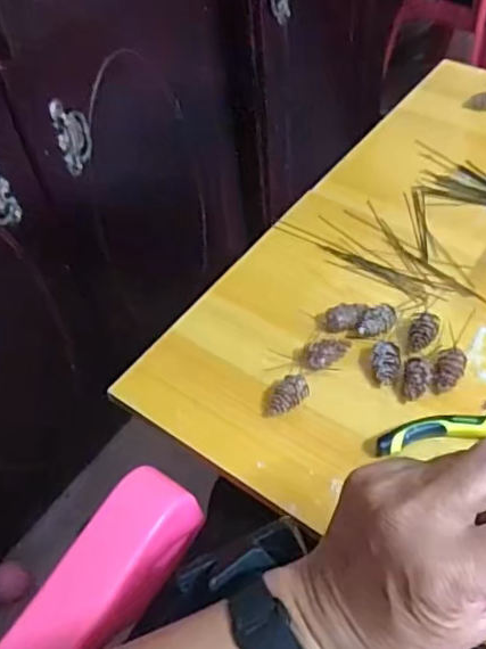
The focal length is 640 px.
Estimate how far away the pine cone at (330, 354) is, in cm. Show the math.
Opposite edges: (304, 360), (350, 345)
Actual size ≈ 3.8 cm
Size in pixels = √((350 - 304)² + (360 - 345)²) = 48 px
Distance from the camera = focal length × actual size / size in pixels = 640 × 3.8 / 48 = 50.7 cm
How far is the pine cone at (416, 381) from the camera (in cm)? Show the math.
Opposite edges: (419, 356), (412, 401)
Actual size ≈ 3.5 cm
Size in pixels = √((419 - 412)² + (401 - 356)²) = 46 px
Distance from the camera = focal length × actual size / size in pixels = 640 × 3.5 / 46 = 48.7 cm
